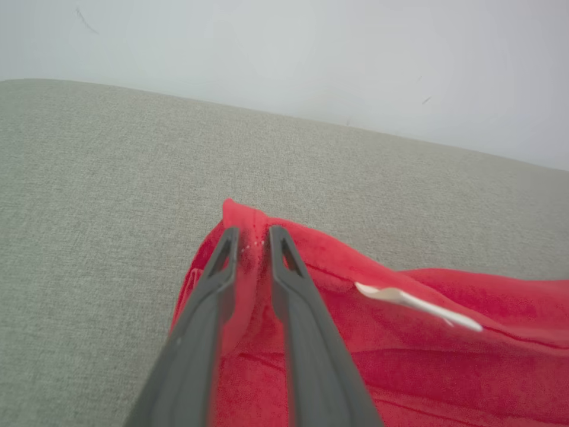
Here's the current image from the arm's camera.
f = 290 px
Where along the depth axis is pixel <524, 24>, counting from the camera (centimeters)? 44.8 centimeters from the camera.
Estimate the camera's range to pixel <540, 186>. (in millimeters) It's about 380 millimeters away.
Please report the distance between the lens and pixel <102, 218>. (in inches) I'd say 7.1 inches.
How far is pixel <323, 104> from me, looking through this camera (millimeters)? Somewhere near 511 millimeters.
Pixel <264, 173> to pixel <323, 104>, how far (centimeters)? ~31.7 centimeters
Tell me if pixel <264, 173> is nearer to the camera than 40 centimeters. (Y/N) Y
